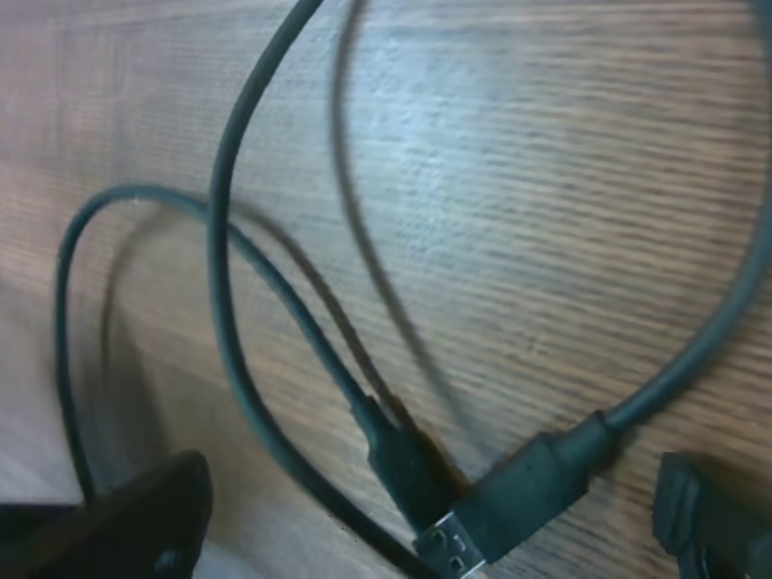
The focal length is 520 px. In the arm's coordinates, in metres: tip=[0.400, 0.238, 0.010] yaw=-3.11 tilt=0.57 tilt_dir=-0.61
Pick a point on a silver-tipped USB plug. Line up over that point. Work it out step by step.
Silver-tipped USB plug: pixel (505, 502)
Where the gripper would land: (490, 435)
Error right in the picture ≈ 0.007 m
Error up in the picture ≈ -0.011 m
Picture right, in the arm's axes = (cos(yaw), sin(yaw)) = (cos(-3.11), sin(-3.11)) = (-1.000, -0.032)
Picture up, in the arm's axes = (-sin(yaw), cos(yaw)) = (0.032, -1.000)
Move = error right * picture right + error up * picture up = 0.007 * (-1.000, -0.032) + (-0.011) * (0.032, -1.000) = (-0.007, 0.011) m
New position = tip + move = (0.400, 0.238) + (-0.007, 0.011) = (0.393, 0.249) m
Distance to move = sqrt((-0.007)^2 + 0.011^2) = 0.013 m
Lined up to begin with (within 0.02 m)? 0.013 < 0.02, so yes
